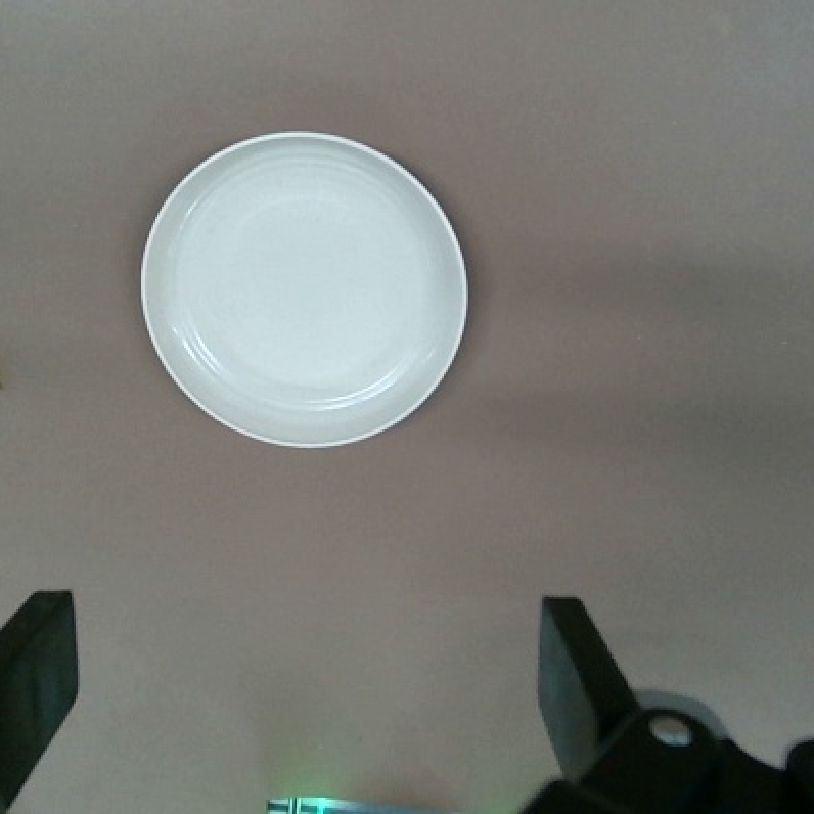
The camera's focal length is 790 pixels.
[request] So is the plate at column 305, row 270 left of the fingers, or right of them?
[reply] left
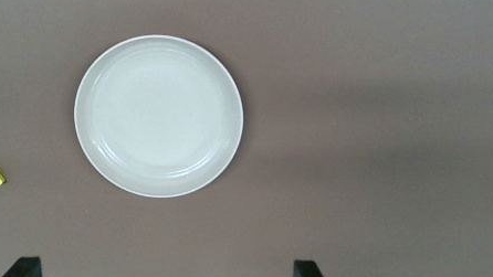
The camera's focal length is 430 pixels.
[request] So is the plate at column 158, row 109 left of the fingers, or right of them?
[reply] left
